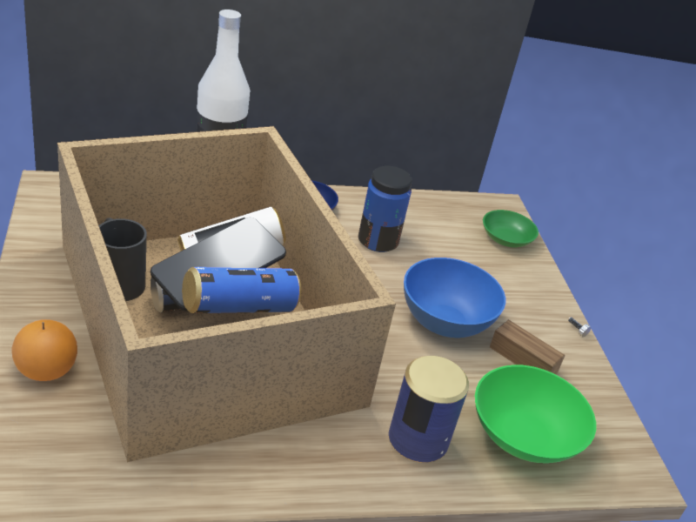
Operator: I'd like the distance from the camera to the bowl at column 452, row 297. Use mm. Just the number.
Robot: 1263
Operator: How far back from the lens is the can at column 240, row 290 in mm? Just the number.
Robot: 999
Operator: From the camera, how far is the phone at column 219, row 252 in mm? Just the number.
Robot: 1074
